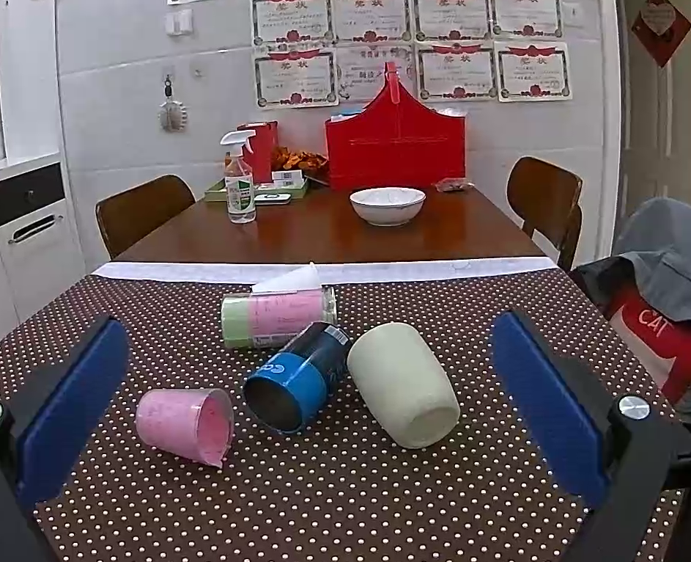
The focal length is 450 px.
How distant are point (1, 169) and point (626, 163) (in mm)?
3060

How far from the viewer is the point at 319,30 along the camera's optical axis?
132.7 centimetres

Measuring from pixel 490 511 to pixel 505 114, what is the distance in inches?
55.04

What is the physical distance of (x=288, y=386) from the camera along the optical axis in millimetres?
383

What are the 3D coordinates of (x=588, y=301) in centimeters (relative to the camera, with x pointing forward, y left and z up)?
(58.9, -34.9, -4.4)

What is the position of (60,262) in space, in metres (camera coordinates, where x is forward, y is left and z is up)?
(1.553, 1.129, 0.026)

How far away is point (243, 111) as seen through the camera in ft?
4.748

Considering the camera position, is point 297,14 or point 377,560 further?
point 297,14

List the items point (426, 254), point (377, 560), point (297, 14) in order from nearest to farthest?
point (377, 560) → point (426, 254) → point (297, 14)

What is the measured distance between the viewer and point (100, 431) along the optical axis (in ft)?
1.282

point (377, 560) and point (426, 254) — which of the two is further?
point (426, 254)

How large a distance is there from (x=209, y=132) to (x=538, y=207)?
1114 millimetres

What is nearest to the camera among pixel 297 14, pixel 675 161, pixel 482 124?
pixel 297 14

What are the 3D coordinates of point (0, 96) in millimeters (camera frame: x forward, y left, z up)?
(1409, 1494, 718)

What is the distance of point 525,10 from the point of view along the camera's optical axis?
126.0 centimetres

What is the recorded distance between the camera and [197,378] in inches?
19.15

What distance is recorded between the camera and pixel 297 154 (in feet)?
4.679

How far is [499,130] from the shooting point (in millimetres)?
1435

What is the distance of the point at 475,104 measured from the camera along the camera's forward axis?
4.606 feet

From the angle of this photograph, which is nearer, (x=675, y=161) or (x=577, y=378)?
(x=577, y=378)

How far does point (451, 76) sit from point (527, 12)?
1.231ft

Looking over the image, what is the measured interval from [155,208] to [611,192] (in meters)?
1.600

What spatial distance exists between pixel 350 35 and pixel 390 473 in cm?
136.7
